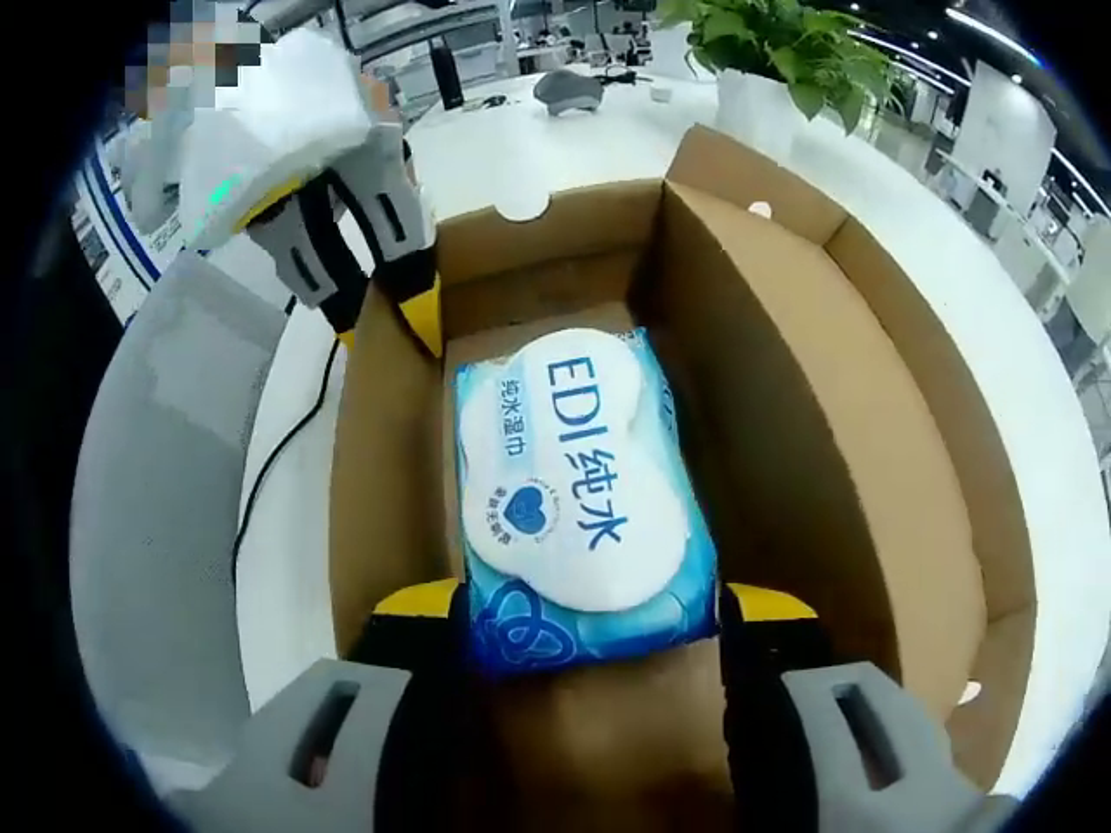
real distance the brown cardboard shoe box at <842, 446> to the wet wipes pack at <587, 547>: 3.3 inches
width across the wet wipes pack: 3.1 inches
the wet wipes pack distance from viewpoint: 4.2 inches
